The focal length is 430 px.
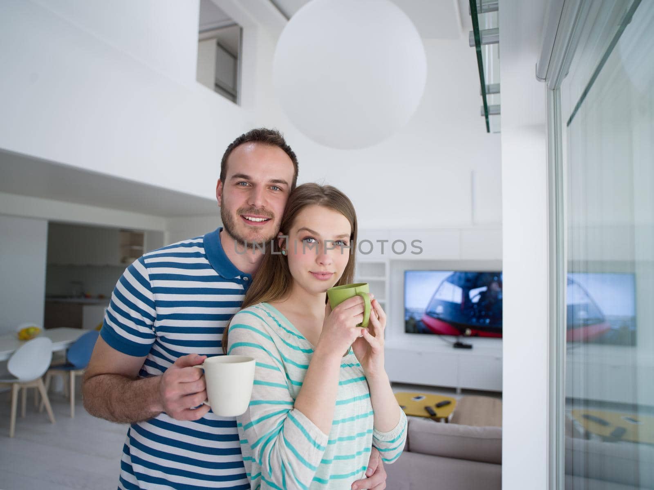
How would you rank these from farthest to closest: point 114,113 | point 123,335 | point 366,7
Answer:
point 114,113 > point 366,7 > point 123,335

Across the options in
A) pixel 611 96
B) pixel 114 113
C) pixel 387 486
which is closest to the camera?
pixel 611 96

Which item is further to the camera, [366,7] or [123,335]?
[366,7]

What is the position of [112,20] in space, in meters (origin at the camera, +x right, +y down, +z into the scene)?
(-1.68, -1.76, 3.35)

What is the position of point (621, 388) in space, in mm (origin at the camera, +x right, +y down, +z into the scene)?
(518, 252, 754)

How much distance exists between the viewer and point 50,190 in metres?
4.58

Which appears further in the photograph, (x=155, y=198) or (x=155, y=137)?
(x=155, y=198)

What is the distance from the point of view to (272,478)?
0.79 meters

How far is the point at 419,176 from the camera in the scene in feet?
19.2

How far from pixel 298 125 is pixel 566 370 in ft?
5.32

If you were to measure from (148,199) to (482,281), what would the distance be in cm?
408

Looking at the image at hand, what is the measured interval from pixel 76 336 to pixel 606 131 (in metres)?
5.30

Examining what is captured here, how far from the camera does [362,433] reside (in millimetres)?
951

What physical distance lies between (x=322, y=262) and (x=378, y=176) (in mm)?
5217

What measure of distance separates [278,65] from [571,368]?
1.61 metres

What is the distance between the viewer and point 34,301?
18.5 ft

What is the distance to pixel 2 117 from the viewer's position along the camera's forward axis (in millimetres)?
2674

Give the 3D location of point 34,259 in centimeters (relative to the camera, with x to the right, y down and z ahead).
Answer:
(-383, 19, 562)

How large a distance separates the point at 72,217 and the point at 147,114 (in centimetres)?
266

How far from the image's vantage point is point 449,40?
5672 mm

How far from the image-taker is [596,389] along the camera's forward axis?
35.9 inches

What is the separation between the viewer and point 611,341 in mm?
801
